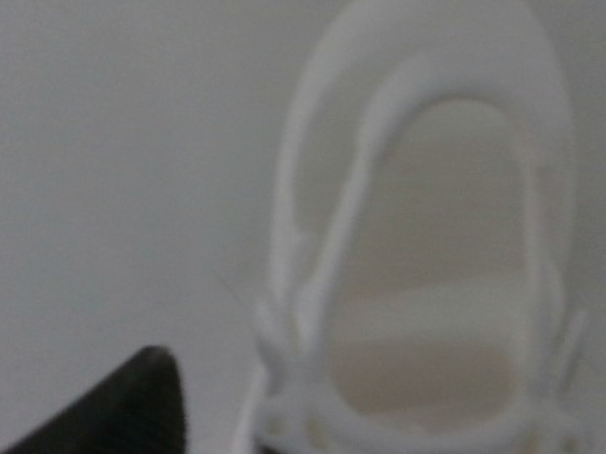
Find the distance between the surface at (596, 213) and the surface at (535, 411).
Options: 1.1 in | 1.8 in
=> 1.8 in
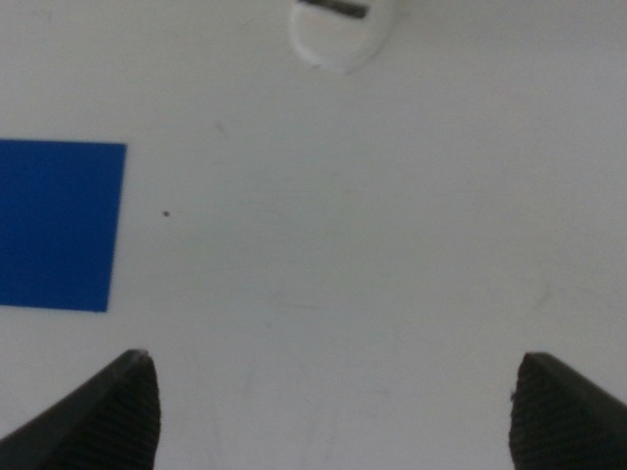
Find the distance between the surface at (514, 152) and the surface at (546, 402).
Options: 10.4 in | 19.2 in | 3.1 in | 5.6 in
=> 10.4 in
